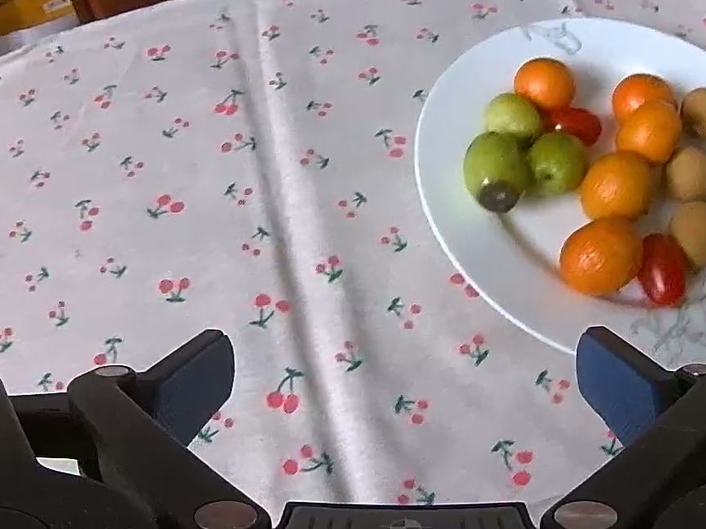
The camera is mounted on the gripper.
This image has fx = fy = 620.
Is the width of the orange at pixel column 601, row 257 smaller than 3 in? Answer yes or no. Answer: Yes.
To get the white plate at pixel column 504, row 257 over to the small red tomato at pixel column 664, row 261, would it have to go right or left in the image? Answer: right
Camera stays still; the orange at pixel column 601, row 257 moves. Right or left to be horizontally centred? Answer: left
